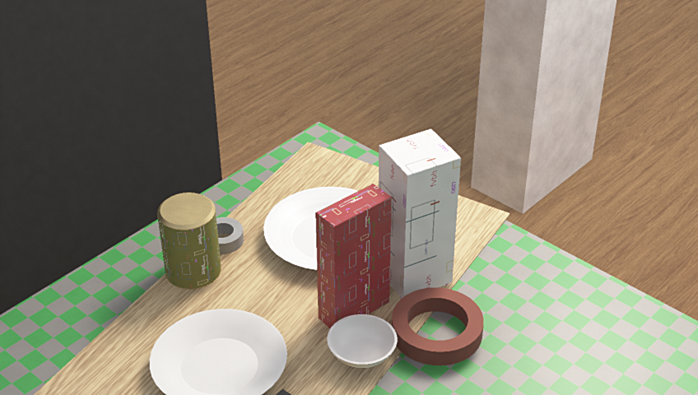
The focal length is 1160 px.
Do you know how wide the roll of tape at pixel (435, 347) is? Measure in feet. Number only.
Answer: 0.4
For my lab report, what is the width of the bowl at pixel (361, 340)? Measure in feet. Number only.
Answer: 0.3
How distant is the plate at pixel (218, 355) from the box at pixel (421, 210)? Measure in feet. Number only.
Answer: 1.0
